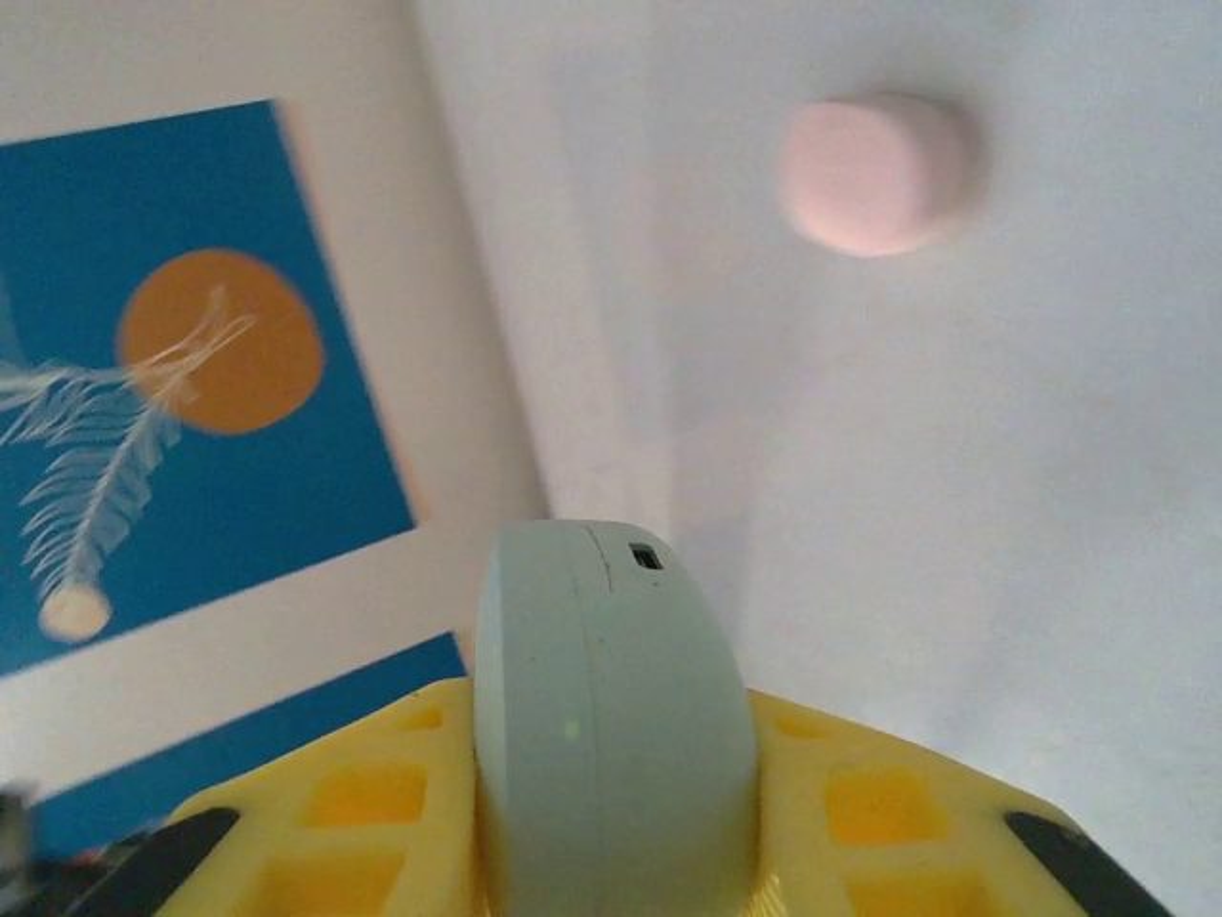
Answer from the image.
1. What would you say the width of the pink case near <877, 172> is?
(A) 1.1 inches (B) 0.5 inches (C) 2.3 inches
C
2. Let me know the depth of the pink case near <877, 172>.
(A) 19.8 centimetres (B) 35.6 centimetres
A
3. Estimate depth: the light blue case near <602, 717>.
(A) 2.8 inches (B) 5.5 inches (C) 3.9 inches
A
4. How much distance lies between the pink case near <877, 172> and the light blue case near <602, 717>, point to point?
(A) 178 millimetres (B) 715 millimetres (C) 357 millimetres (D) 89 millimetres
A
